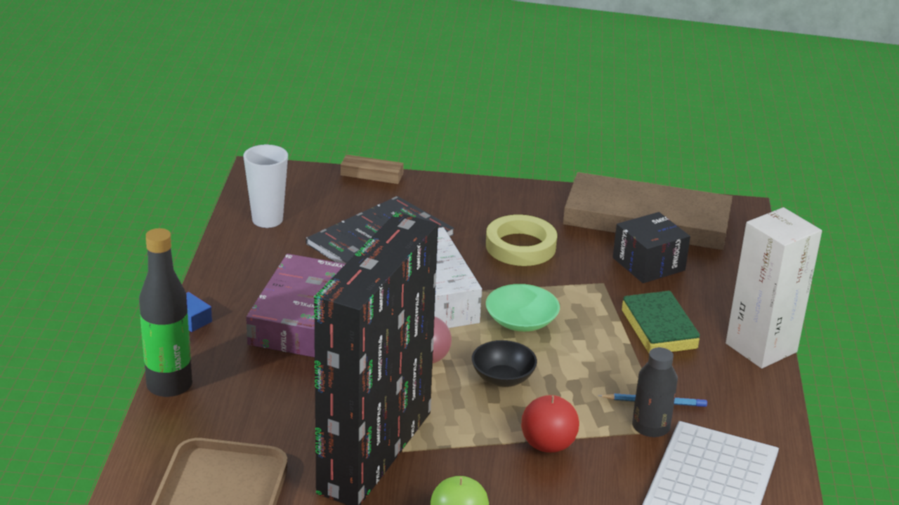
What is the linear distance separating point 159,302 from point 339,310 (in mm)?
337

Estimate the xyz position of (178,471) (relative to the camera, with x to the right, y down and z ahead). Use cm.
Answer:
(-33.1, 26.8, 184.8)

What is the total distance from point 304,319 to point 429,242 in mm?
322

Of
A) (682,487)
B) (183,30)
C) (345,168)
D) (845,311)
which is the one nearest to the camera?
(682,487)

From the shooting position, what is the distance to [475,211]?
2399mm

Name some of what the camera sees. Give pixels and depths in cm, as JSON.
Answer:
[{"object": "bottle", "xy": [655, 394], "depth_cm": 190.5}, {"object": "box", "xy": [651, 247], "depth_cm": 221.3}]

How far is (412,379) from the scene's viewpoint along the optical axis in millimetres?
1866

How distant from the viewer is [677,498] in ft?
5.981

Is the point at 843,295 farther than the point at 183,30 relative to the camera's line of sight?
No

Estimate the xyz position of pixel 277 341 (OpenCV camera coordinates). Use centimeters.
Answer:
(-23.3, 12.2, 205.8)

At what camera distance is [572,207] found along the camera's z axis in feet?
7.732

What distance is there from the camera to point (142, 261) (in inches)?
138.11

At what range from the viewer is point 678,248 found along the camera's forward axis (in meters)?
2.245

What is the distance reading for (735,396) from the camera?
202.3cm

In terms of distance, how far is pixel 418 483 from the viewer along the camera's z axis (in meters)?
1.852

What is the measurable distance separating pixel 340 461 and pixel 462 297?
401mm

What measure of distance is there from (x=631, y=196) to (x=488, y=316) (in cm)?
37.9

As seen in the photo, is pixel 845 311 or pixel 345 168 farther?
pixel 845 311
